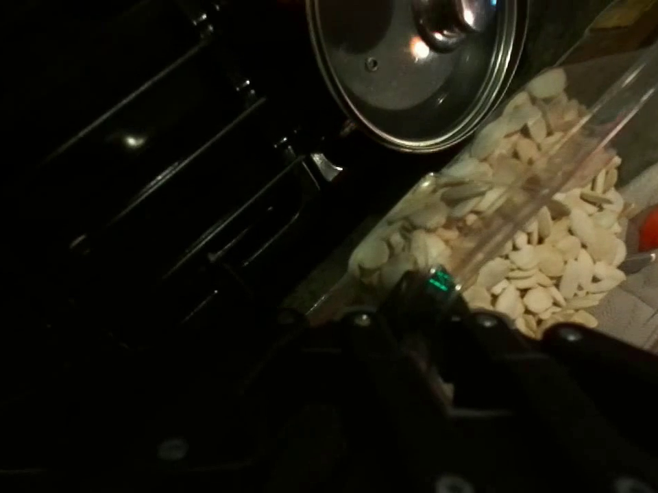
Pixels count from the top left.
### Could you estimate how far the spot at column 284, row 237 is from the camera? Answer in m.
~0.422 m.

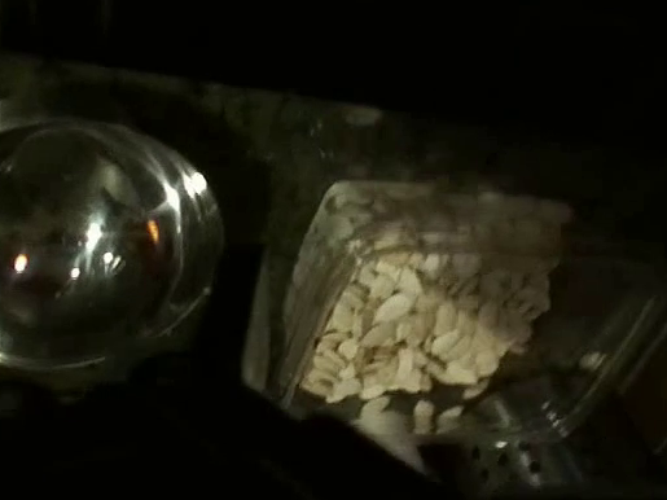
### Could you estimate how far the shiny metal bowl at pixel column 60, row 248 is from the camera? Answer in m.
~0.406 m.

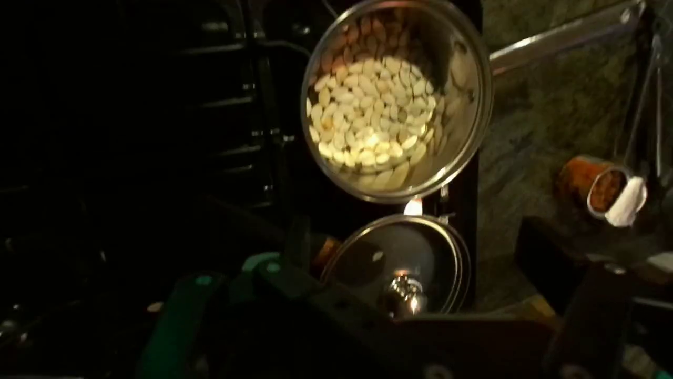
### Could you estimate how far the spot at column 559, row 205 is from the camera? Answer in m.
~0.607 m.

